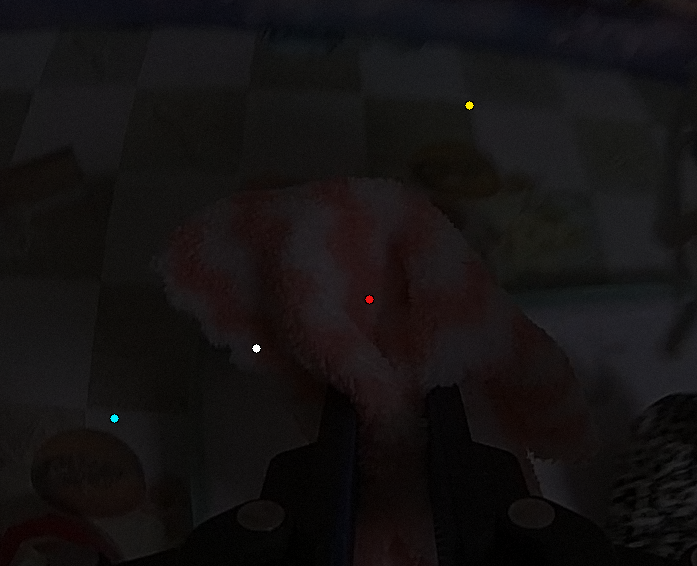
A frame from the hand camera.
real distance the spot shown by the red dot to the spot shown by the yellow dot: 26.6 centimeters
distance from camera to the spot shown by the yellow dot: 34.8 centimeters
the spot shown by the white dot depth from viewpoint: 11.8 centimeters
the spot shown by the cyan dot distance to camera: 24.8 centimeters
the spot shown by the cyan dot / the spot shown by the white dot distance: 16.3 centimeters
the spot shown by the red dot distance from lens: 11.6 centimeters
